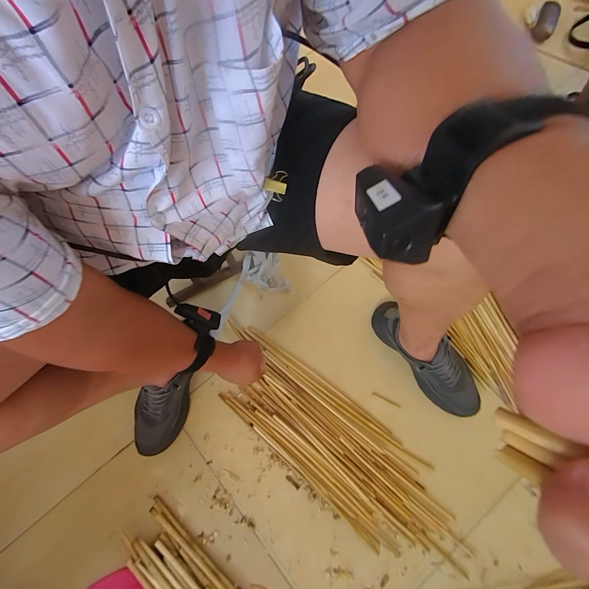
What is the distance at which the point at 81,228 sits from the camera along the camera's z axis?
263 mm

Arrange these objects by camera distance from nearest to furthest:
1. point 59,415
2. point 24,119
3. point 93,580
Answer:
point 24,119
point 59,415
point 93,580

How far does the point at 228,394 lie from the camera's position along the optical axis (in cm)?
64.0

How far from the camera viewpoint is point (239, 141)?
0.218 meters

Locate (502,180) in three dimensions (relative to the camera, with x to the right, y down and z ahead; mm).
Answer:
(96, -53, 127)

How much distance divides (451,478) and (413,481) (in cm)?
8.3

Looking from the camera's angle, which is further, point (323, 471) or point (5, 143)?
point (323, 471)

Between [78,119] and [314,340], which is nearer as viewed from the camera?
[78,119]

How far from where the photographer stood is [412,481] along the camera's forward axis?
0.590m

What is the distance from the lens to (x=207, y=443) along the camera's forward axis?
62.2cm

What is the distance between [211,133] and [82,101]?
9.5 centimetres

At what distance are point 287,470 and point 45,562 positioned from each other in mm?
514

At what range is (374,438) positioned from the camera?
23.90 inches

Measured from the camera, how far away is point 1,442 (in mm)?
314

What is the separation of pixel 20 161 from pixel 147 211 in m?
0.092

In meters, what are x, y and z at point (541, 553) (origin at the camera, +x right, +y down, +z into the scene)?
(0.501, 0.526, 0.558)

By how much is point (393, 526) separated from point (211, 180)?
2.376ft

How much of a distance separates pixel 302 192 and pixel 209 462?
0.602 m

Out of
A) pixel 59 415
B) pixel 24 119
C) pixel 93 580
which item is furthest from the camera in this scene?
pixel 93 580

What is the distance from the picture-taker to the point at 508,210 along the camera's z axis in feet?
0.405

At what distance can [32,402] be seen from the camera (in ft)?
1.096

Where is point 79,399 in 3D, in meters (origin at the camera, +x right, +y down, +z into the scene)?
(-0.301, 0.147, 0.384)

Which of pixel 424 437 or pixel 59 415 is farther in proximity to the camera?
pixel 424 437
